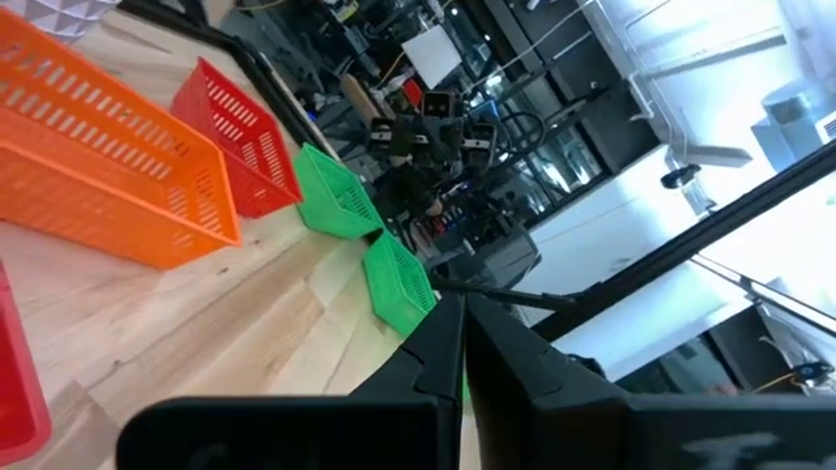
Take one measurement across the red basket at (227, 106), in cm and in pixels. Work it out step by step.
Real size: about 16.2 cm
Opposite edges: (193, 72), (283, 207)
Size in the image = sqrt((283 - 193)^2 + (207 - 72)^2) = 162 px
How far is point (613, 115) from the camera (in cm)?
421.8
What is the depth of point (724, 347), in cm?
402.7
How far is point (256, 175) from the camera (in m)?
0.40
